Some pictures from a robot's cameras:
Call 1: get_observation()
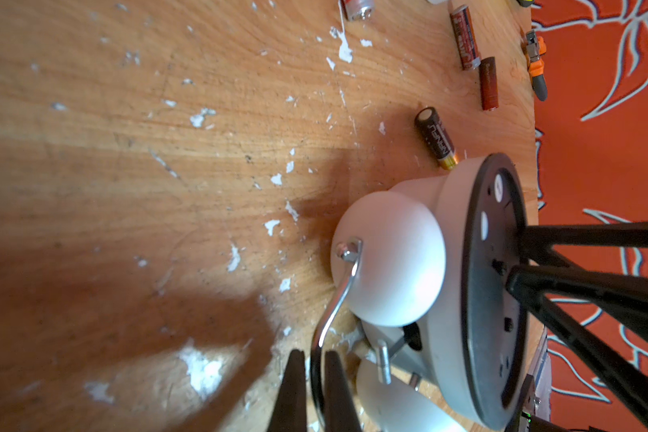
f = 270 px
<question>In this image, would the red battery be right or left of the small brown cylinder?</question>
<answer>left</answer>
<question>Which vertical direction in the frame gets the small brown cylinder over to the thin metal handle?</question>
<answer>down</answer>
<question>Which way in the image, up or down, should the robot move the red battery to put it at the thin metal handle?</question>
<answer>down</answer>
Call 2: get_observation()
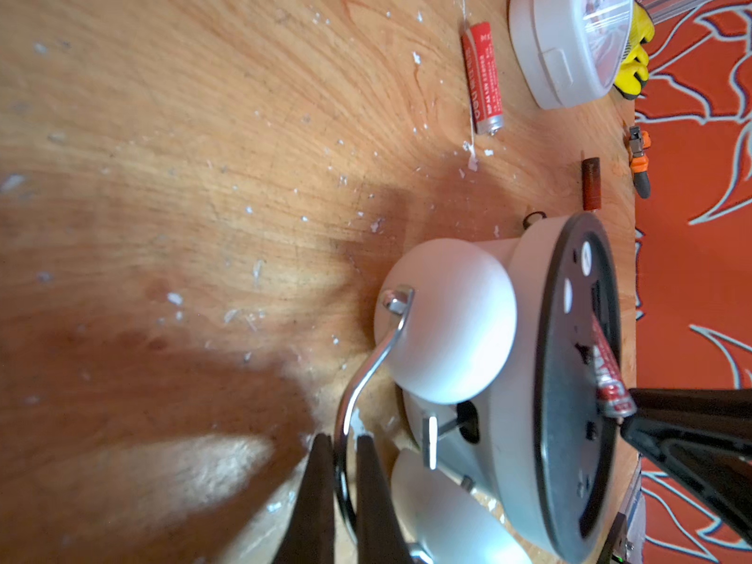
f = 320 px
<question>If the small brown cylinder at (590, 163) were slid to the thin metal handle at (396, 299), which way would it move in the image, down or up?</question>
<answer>down</answer>
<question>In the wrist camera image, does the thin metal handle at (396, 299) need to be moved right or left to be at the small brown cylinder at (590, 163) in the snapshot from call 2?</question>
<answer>right</answer>
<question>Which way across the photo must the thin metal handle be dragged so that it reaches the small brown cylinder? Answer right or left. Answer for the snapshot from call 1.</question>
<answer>right</answer>
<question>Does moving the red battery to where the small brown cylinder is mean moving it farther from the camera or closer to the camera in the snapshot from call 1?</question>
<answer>farther</answer>
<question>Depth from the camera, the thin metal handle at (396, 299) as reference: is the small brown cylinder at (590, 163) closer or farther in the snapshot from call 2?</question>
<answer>farther</answer>
